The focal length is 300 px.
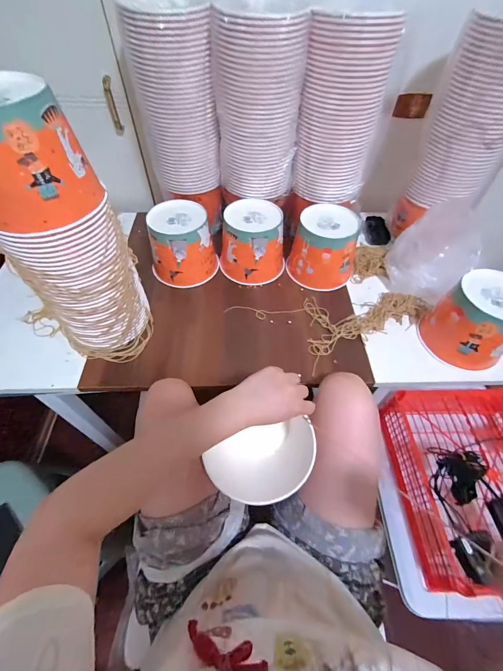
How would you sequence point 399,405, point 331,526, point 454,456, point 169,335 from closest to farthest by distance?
1. point 331,526
2. point 169,335
3. point 454,456
4. point 399,405

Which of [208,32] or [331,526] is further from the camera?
[208,32]

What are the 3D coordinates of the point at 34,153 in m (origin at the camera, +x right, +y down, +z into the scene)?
(-0.251, -0.210, 0.350)

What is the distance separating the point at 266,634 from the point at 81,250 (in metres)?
0.52

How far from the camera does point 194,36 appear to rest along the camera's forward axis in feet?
1.69

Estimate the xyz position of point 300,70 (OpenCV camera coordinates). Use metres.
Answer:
(0.090, -0.492, 0.561)

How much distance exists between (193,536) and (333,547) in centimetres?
20.9

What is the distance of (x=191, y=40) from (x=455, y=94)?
1.612 ft

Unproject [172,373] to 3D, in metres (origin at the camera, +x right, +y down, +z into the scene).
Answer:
(-0.153, 0.073, 0.581)

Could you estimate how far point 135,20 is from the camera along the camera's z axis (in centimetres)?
51.1

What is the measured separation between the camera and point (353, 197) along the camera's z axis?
70.6 centimetres

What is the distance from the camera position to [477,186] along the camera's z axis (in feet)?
2.09

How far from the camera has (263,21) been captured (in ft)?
1.64

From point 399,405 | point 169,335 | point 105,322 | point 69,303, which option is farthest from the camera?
point 399,405

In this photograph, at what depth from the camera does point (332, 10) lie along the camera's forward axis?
1.667ft

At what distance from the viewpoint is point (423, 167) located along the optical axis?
66.7 cm

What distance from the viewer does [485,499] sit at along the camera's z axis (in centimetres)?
72.0

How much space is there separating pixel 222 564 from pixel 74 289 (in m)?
0.48

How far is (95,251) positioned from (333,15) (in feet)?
1.80

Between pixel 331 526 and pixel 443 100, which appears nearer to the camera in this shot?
pixel 331 526

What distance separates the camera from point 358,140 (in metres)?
0.64

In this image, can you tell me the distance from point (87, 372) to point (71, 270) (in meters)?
0.21
